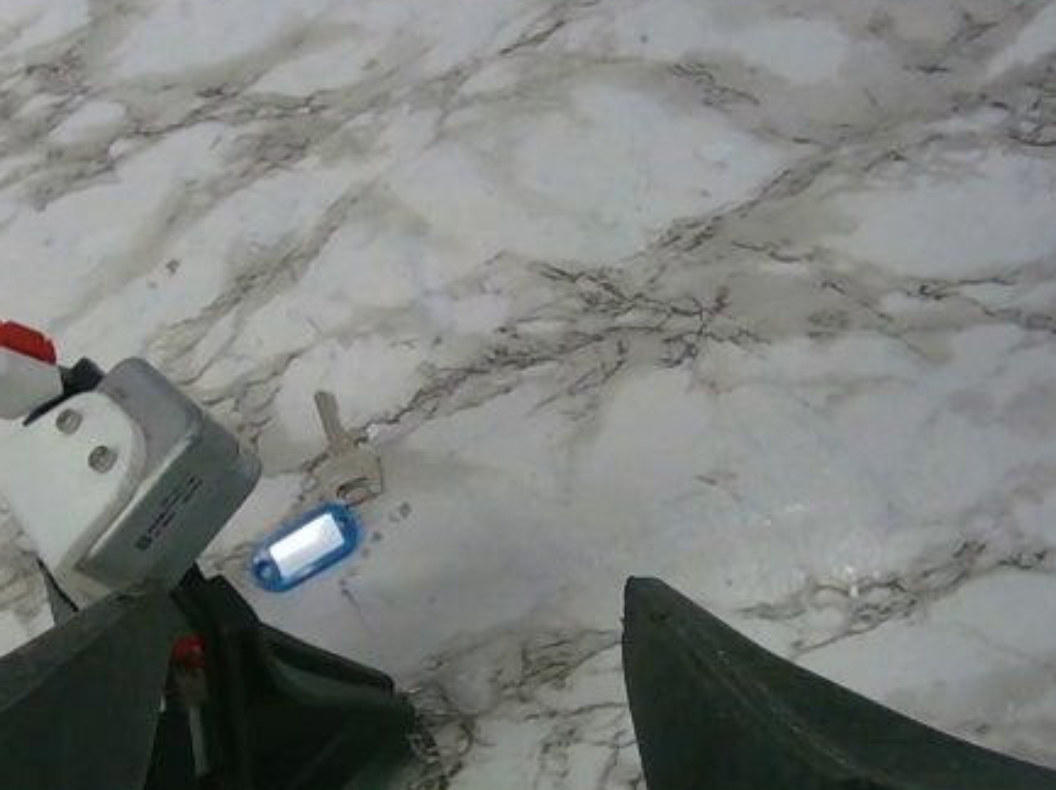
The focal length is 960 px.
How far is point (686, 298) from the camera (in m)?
0.371
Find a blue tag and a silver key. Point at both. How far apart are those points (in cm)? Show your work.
Blue tag: at (318, 540), depth: about 38.4 cm
Silver key: at (352, 474), depth: about 39.1 cm
Offset in the image plane: about 3.0 cm
Depth offset = 39.1 - 38.4 = 0.7 cm
Distance = sqrt(offset in the image plane^2 + depth offset^2) = sqrt(3.0^2 + 0.7^2) = 3.1 cm
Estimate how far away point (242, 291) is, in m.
0.429
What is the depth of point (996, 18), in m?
0.365
